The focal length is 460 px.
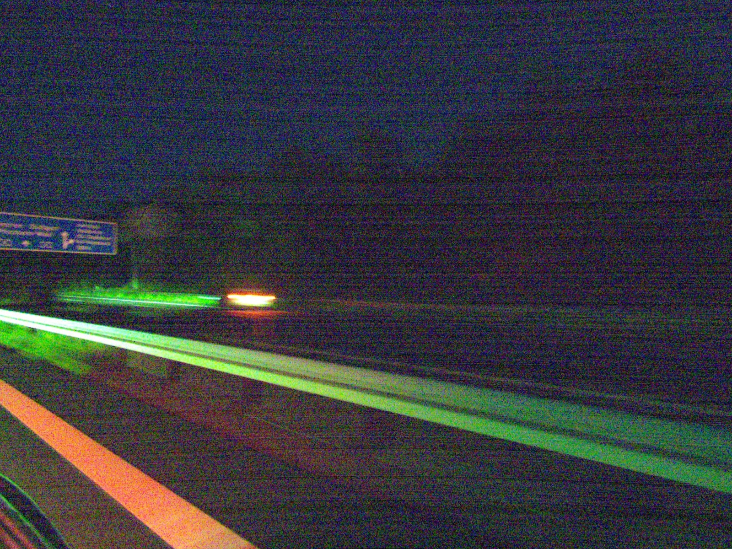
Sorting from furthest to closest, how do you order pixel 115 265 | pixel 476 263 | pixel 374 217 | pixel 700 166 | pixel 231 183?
pixel 115 265 → pixel 231 183 → pixel 374 217 → pixel 476 263 → pixel 700 166

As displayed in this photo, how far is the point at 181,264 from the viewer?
2233 inches

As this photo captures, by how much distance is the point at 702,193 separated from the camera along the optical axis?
22296 millimetres

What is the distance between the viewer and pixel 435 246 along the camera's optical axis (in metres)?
31.4

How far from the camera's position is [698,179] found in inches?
844

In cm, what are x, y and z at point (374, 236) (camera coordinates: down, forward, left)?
(-281, 3471, -71)

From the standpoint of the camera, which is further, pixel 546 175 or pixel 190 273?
pixel 190 273

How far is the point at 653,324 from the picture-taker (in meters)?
18.6

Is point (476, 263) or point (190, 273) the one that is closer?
point (476, 263)

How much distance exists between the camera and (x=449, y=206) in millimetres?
29840

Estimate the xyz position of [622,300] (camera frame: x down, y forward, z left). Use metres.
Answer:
(1.31, 22.82, -13.05)

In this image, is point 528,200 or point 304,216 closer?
point 528,200

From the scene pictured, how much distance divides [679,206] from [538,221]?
703 centimetres

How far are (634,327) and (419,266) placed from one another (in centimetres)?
1515

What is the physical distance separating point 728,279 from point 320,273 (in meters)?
27.9

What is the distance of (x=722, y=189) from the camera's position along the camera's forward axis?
21.5m

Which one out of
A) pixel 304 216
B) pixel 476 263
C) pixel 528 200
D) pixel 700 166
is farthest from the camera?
pixel 304 216

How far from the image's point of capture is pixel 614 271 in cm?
2381

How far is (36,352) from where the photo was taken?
10.2 m

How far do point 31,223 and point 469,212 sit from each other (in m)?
51.6

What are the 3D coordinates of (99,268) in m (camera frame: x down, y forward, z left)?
(-0.91, 75.78, 43.39)

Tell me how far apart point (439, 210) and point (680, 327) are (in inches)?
589

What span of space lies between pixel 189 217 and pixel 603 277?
141 feet
